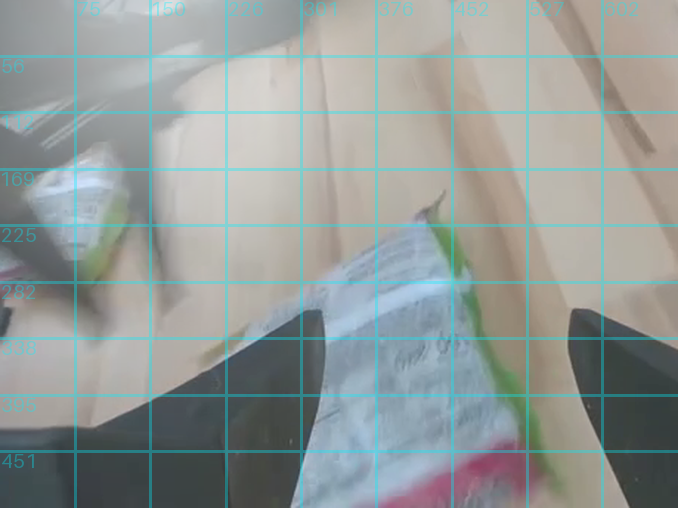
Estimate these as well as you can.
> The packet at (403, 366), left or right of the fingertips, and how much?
The left-right offset of the packet at (403, 366) with respect to the end effector is 1.1 cm to the left.
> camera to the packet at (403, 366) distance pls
The packet at (403, 366) lies at roughly 16.7 cm from the camera.
